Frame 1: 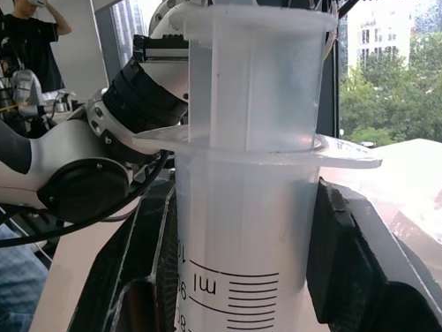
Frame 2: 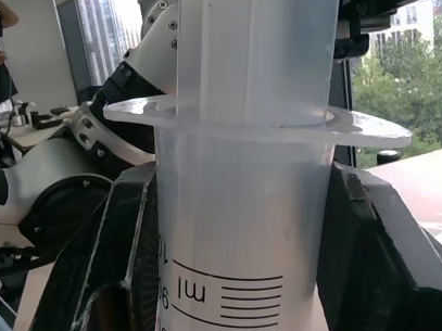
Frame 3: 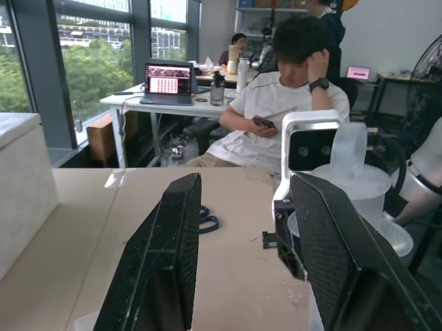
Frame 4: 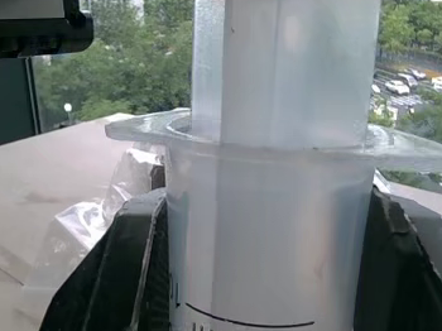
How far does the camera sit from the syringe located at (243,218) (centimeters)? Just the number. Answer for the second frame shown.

7.8

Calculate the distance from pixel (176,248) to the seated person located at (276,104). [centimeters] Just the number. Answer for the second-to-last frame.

123.4

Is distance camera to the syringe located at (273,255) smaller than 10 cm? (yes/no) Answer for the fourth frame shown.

Yes.

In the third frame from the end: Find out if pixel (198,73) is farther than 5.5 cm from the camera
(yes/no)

Yes.

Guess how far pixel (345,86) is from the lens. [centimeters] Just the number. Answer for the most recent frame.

7.8

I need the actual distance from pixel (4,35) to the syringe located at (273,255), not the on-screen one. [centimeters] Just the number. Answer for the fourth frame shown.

6.7

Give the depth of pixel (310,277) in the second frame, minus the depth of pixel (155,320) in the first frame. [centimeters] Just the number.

2.3

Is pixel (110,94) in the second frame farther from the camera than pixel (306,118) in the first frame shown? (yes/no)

Yes.

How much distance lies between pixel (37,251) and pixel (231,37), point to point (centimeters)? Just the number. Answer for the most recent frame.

35.1

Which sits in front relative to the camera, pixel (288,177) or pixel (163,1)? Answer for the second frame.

pixel (288,177)

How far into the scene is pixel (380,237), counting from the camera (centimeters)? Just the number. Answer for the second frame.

6.9

